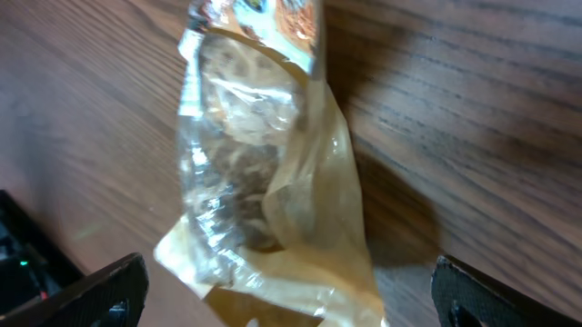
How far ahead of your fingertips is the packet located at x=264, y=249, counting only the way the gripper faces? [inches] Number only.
0.9
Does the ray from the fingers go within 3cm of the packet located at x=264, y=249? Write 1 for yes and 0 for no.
1
